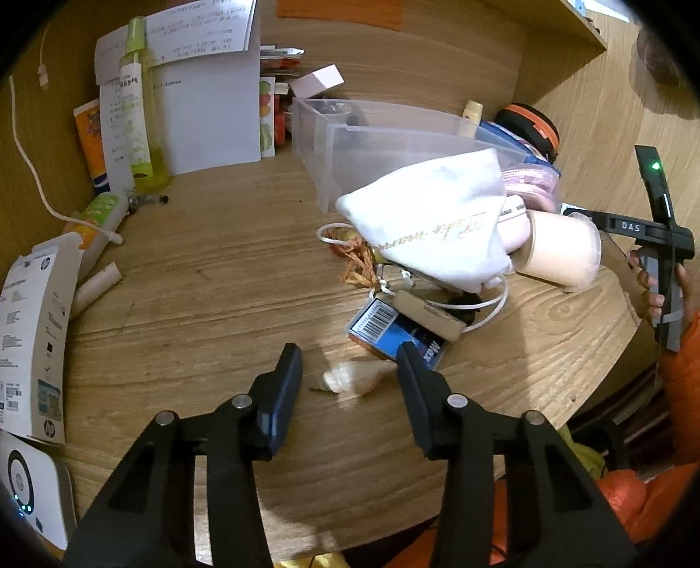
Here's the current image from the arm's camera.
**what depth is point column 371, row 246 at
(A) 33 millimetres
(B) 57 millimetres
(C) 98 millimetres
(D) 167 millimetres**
D

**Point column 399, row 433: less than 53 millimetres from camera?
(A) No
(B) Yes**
A

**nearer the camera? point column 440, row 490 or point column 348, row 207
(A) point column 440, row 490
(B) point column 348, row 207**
A

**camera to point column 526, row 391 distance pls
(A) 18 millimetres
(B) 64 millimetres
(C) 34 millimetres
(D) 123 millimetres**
D

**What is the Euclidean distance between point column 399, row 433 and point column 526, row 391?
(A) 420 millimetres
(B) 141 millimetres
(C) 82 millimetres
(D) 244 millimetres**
C

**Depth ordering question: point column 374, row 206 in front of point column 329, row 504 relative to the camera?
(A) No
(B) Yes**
A

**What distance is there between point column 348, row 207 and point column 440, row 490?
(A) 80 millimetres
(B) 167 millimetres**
B

